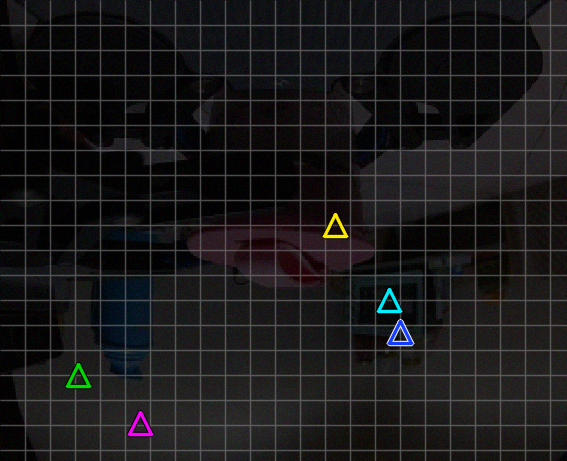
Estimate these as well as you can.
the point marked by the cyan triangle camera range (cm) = 109.6
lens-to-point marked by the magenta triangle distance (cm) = 68.0
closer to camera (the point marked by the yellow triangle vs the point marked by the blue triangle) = point marked by the yellow triangle
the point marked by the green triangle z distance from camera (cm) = 61.6
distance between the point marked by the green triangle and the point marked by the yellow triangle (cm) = 105.0
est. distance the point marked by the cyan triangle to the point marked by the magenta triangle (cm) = 116.9
